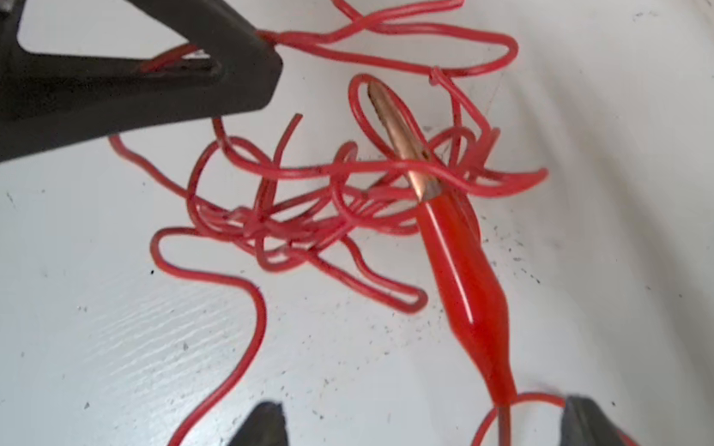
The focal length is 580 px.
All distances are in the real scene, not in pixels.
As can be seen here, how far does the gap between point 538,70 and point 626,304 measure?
0.108 metres

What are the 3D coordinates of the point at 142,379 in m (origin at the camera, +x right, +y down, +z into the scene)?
(-0.088, 0.058, 0.271)

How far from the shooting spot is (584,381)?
22.5 cm

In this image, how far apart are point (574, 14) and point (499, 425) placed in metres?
0.184

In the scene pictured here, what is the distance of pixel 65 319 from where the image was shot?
29.0 centimetres

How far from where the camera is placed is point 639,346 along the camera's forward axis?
0.224m

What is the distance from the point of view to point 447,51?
0.933 ft

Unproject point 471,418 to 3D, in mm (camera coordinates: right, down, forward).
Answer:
(45, 67, 232)

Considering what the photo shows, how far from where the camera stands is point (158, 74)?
0.148 m

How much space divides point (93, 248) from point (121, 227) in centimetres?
1.5

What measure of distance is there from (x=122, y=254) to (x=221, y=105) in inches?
6.44

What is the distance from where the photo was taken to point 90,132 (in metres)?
0.142

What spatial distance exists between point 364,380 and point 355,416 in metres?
0.012

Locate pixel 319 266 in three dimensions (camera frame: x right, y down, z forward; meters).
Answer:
(-0.015, 0.015, 0.264)

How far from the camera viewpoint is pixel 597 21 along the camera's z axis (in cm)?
26.8

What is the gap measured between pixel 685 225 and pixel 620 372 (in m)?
0.063

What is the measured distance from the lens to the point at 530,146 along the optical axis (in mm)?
258

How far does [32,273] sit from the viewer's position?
0.302m
